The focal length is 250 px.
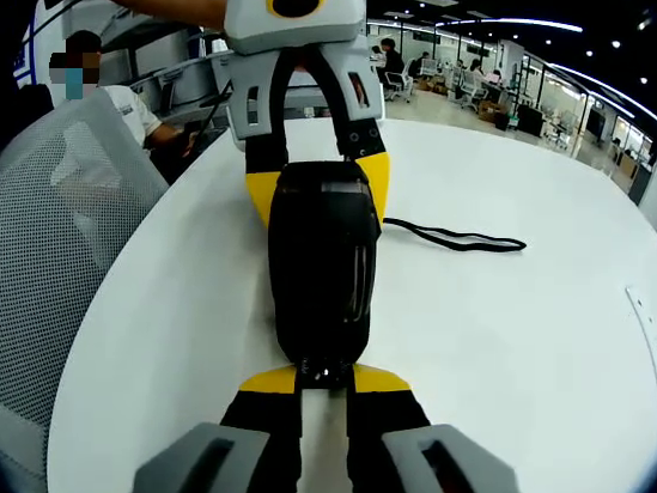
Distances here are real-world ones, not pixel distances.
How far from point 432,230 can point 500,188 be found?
158 mm

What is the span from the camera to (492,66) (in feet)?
12.023

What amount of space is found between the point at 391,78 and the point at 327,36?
419.1cm

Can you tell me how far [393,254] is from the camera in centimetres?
18.5

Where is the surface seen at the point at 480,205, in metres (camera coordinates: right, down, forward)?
(0.162, -0.044, 0.234)

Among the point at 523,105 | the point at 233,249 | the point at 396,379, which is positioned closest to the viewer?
the point at 396,379

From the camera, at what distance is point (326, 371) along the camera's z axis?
105 millimetres

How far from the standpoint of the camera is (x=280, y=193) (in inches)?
3.93

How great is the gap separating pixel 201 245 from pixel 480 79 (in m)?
5.211

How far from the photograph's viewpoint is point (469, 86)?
3495mm

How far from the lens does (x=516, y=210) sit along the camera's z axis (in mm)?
231

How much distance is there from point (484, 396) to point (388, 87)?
14.262 ft

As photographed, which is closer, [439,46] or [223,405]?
[223,405]

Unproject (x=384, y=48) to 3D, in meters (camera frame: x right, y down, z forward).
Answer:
(0.902, -3.170, 3.069)

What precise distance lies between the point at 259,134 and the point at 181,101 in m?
1.334

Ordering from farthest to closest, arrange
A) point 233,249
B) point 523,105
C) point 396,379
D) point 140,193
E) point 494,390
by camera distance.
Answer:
point 523,105 > point 140,193 > point 233,249 > point 494,390 > point 396,379

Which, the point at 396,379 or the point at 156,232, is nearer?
the point at 396,379

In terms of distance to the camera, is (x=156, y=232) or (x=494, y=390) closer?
(x=494, y=390)

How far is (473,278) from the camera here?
6.51 inches

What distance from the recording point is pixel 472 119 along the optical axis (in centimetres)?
334.6

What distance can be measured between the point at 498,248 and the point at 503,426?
0.146 meters

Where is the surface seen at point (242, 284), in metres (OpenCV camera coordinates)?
(-0.060, 0.026, 0.168)

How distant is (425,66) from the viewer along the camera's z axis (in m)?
4.307
